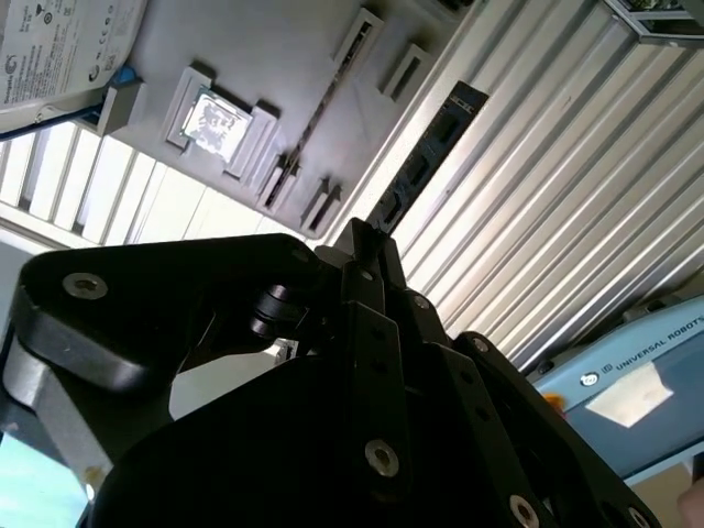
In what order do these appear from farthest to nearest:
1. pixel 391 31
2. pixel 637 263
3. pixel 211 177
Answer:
pixel 637 263
pixel 211 177
pixel 391 31

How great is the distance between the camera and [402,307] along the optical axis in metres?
0.120

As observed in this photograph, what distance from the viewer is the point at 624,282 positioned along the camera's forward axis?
38.4 cm

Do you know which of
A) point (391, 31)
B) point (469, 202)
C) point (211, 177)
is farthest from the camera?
point (469, 202)

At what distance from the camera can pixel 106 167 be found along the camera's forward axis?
1.052ft

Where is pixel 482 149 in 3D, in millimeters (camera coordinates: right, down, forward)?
(97, -85, 321)

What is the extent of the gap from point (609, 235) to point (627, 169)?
0.189 ft

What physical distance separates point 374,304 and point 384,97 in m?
0.224

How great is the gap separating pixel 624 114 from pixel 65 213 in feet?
1.403

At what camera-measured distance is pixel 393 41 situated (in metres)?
0.277

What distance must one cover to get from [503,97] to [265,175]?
177 mm

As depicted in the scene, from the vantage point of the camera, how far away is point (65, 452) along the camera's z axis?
2.65 inches

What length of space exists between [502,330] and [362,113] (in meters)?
0.240

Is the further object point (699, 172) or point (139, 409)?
point (699, 172)

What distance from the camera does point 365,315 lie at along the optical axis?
96 mm

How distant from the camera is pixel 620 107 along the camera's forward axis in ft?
1.009

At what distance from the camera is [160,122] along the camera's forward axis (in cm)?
29.7

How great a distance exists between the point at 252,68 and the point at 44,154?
0.170 m

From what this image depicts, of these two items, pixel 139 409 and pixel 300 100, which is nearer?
pixel 139 409

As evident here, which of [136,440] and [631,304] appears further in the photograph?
[631,304]

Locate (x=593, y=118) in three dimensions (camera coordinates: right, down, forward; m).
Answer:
(0.175, -0.105, 0.311)

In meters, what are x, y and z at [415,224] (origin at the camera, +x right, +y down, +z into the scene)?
(0.052, -0.031, 0.351)

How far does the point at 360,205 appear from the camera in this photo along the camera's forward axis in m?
0.341
